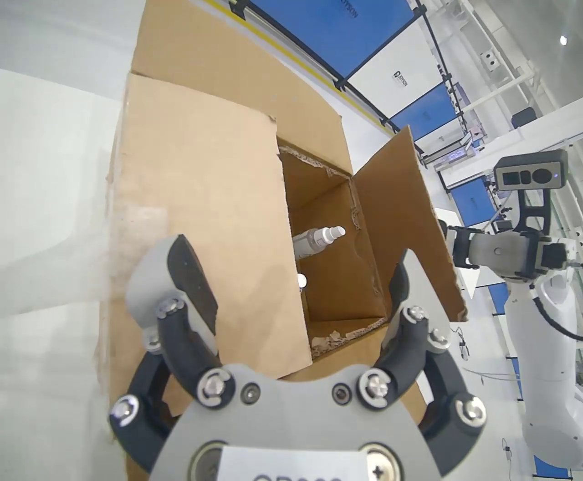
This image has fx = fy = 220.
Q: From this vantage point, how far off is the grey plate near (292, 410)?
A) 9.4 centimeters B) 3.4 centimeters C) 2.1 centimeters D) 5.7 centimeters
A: D
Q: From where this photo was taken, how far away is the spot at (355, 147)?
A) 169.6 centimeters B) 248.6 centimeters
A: B
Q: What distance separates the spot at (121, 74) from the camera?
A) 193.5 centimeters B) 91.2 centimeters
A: B
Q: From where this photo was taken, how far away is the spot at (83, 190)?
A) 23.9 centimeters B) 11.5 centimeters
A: A
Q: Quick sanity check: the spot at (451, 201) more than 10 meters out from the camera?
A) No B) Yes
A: A
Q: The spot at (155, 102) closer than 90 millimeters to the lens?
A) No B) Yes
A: A
